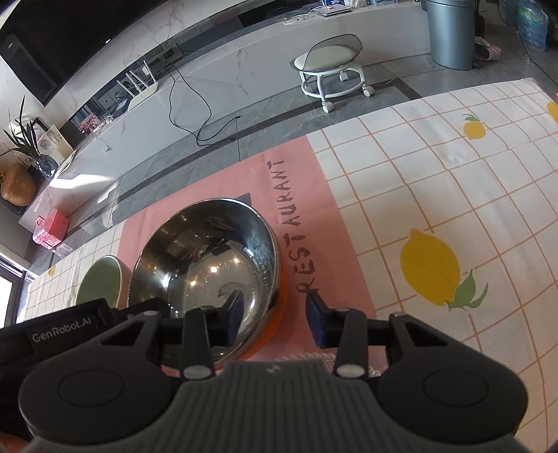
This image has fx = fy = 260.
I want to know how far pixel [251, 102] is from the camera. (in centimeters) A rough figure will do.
113
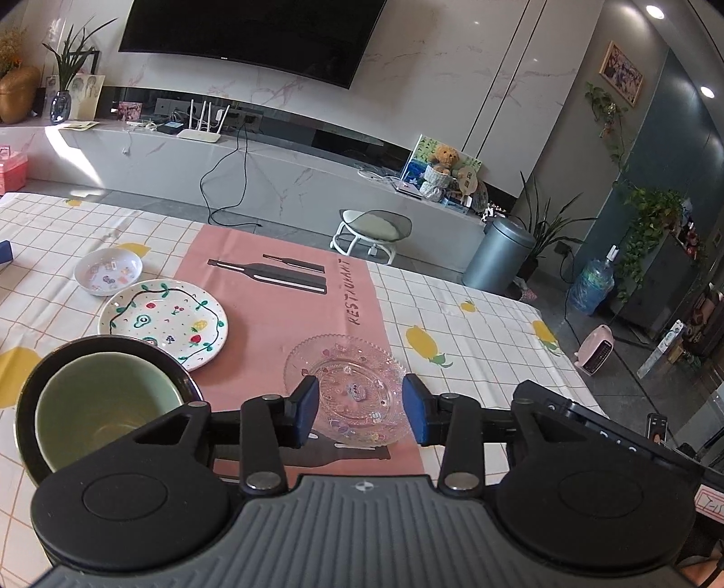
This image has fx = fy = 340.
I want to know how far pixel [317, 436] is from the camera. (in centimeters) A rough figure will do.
29
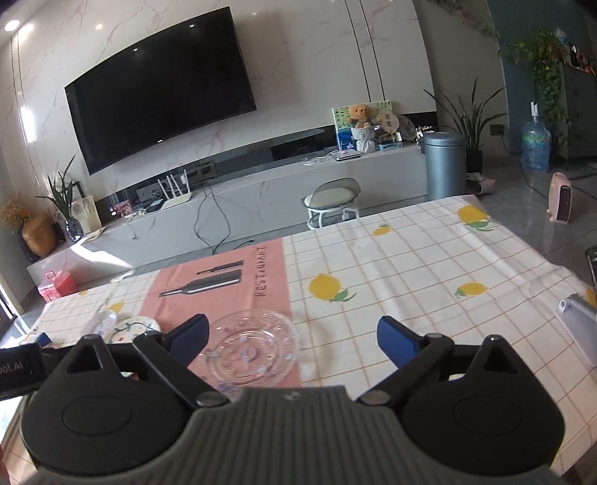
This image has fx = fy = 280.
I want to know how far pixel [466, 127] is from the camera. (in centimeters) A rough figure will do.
140
